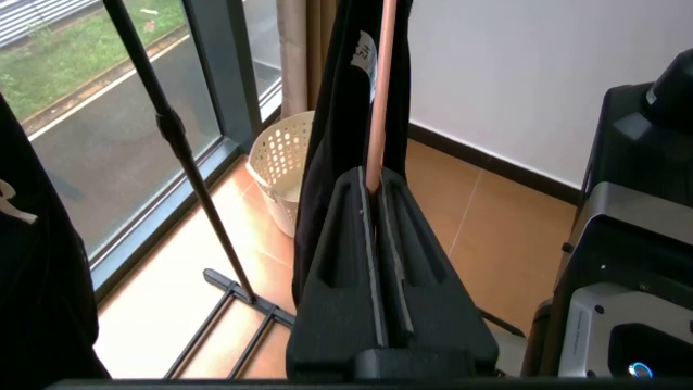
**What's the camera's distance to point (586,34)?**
approximately 108.8 cm

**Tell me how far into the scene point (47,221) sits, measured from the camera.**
approximately 41.4 cm

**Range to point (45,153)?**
approximately 93.9 cm

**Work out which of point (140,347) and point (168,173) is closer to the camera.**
point (140,347)

